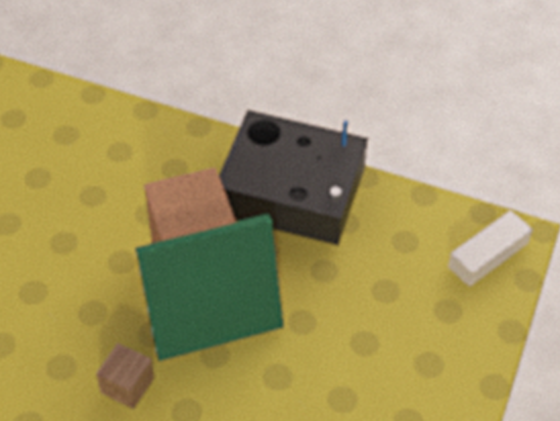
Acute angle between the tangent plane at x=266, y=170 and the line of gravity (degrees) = 90°
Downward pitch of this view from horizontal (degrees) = 53°
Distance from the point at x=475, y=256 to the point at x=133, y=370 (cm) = 30.2 centimeters
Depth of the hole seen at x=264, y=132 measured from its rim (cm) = 3.1 centimeters
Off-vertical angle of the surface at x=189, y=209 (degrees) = 90°
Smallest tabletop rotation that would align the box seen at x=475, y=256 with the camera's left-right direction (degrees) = 39°
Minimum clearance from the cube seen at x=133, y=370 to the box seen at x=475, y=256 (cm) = 26.9 centimeters
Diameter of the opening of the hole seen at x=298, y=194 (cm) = 1.6 centimeters
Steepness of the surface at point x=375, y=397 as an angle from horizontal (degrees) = 0°
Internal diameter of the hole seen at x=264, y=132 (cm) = 3.1 centimeters
